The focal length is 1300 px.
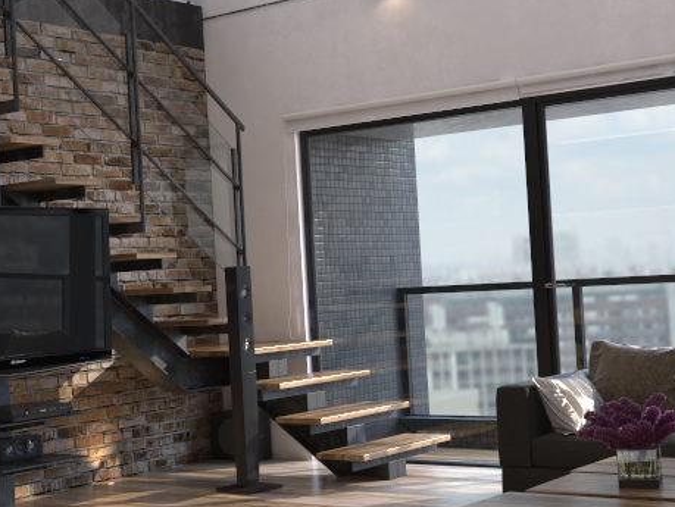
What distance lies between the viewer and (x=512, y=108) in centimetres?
730

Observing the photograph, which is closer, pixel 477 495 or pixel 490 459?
pixel 477 495

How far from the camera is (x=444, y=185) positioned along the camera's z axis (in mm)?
7574

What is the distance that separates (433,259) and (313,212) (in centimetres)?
90

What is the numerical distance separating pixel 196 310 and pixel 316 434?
4.35 ft

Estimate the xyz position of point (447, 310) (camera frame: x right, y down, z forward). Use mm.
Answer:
(634, 331, 7575)

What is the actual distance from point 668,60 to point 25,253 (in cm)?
334

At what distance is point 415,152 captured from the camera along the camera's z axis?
25.2 feet

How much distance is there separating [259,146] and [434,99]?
4.30ft

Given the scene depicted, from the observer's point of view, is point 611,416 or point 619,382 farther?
point 619,382

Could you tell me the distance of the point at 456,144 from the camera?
7.53m

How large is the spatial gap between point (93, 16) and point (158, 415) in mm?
2690

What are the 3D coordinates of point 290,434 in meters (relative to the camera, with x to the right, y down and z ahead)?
(-0.27, 1.04, 7.49)

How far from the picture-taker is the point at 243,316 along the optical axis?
23.0ft

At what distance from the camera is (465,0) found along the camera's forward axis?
7.40m

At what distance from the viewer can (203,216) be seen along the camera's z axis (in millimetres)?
6956

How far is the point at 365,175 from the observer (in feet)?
25.9

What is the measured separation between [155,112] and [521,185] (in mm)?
2079

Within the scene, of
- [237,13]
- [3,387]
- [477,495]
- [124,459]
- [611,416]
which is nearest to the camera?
[611,416]

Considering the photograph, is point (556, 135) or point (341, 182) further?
point (341, 182)

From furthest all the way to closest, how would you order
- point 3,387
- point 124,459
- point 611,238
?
point 124,459
point 611,238
point 3,387

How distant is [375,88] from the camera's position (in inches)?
305

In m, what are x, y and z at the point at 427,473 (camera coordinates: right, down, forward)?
(0.50, 1.22, 7.28)
